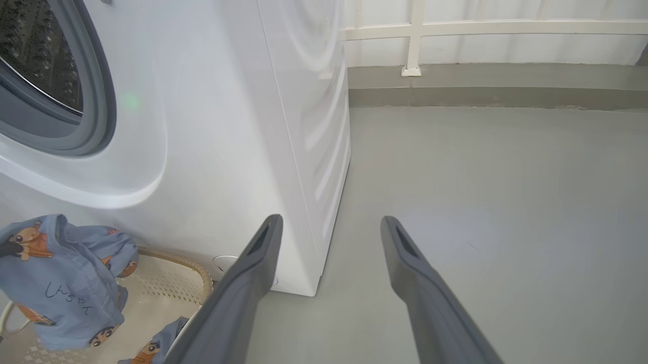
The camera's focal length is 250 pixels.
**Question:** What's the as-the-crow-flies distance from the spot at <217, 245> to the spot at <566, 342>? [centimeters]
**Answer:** 48.9

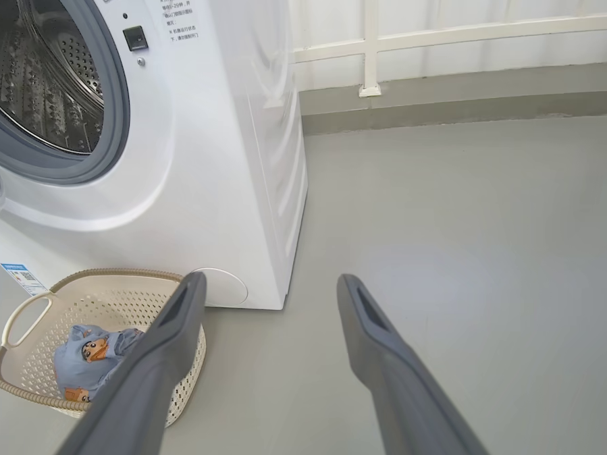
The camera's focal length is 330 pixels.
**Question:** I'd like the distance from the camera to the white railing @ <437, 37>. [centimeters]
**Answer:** 100.1

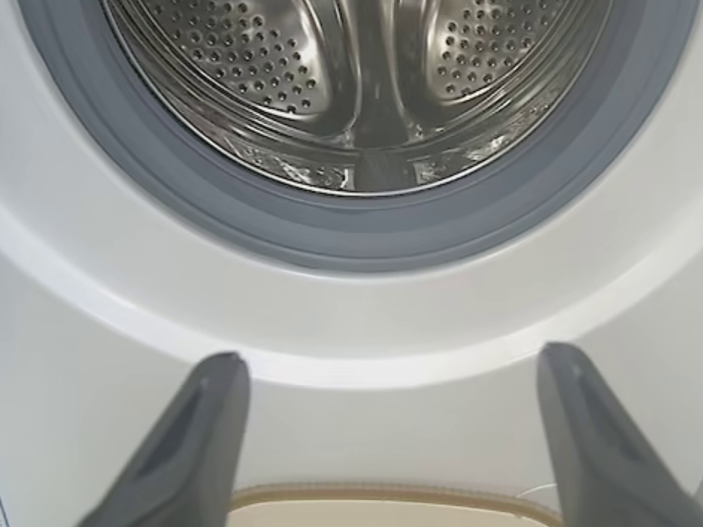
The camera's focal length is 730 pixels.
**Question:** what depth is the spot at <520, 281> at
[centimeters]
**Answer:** 43.5

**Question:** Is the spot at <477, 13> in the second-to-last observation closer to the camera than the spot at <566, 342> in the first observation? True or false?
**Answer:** False

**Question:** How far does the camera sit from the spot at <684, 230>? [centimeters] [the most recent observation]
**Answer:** 40.9

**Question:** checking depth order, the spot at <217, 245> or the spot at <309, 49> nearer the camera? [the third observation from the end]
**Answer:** spot at <309, 49>

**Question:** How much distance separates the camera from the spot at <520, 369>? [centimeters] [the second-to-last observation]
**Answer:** 47.2

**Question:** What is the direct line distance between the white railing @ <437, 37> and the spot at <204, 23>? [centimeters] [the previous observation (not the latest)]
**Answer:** 92.3

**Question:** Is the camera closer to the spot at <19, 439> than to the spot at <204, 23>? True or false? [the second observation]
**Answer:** False

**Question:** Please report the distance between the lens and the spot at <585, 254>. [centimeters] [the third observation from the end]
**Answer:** 40.9

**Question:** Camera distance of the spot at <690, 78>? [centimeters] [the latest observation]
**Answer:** 36.6

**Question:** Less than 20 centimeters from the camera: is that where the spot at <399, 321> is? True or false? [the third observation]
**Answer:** False

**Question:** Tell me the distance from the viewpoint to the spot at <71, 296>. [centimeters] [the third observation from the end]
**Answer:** 28.0

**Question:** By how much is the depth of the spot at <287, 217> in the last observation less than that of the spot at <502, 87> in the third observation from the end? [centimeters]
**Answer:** 36.0

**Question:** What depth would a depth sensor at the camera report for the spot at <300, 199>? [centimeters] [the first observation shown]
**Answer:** 30.2

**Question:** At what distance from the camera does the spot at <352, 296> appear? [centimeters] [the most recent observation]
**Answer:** 44.0

